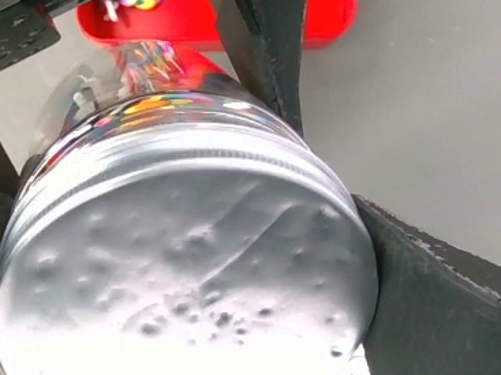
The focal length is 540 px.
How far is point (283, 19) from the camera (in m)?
0.141
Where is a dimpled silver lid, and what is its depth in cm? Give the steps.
Position in the image: (187, 285)
Edges: (0, 285), (376, 285)
Span in pixels = 376 − 0 = 376 px
Real span ≈ 8.1 cm
Distance = focal length × real span ÷ span in pixels = 540 × 8.1 ÷ 376 = 11.6 cm
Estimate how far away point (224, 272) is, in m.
0.113
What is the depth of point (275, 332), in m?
0.123
